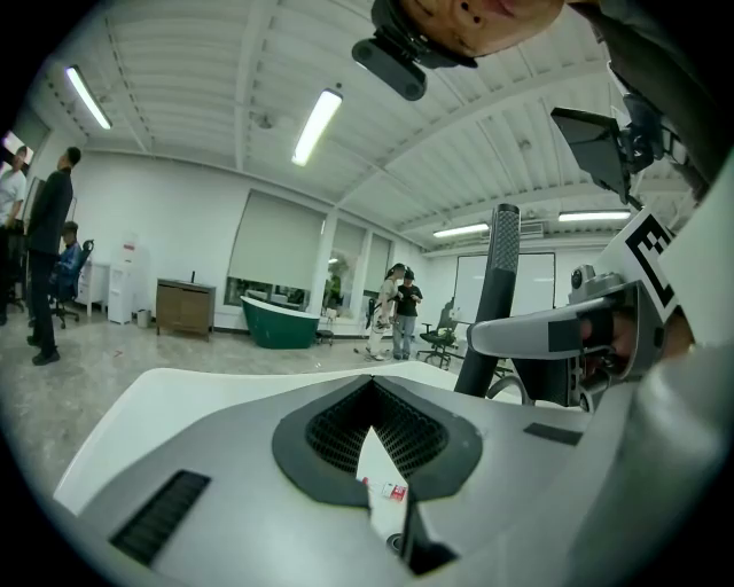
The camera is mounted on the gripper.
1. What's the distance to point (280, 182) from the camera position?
Approx. 2.493 m
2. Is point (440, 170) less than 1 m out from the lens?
Nope
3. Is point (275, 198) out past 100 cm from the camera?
Yep
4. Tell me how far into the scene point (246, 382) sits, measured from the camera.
Approx. 0.541 m
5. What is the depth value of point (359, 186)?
Approx. 2.505 m
